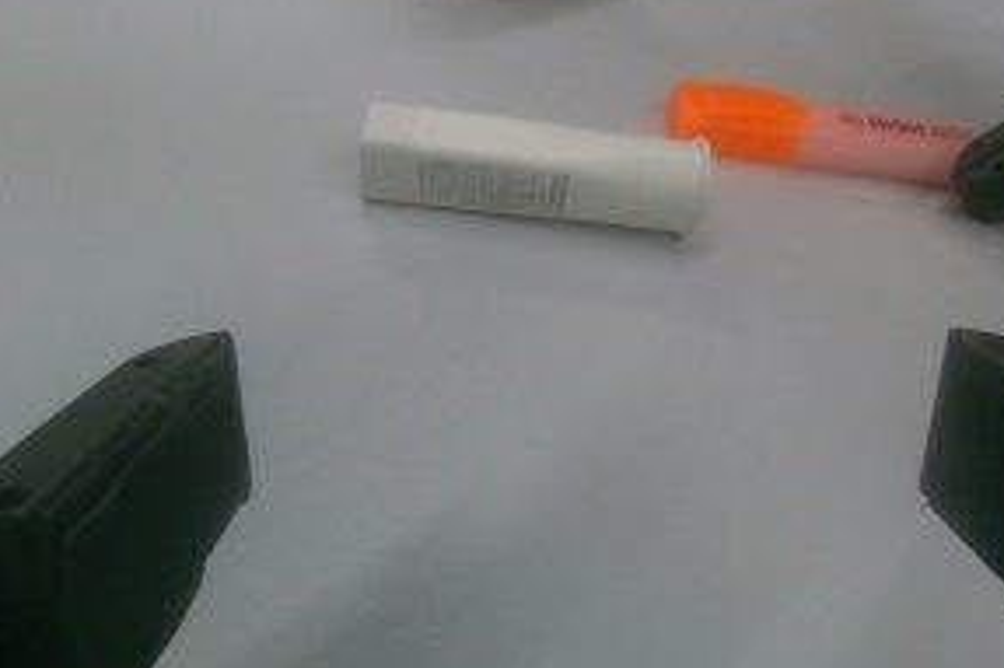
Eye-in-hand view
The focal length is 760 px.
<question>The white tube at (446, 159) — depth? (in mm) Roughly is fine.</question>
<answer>That's 189 millimeters.</answer>
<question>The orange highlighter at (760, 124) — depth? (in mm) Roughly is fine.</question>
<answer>That's 235 millimeters.</answer>
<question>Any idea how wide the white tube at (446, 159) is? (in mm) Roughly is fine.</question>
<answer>Around 23 millimeters, I'd say.</answer>
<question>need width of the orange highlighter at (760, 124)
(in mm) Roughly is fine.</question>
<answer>Close to 19 millimeters.</answer>
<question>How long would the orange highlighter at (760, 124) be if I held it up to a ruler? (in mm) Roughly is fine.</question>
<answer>Best guess, 95 millimeters.</answer>
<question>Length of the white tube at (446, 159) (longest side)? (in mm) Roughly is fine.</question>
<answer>My estimate is 88 millimeters.</answer>
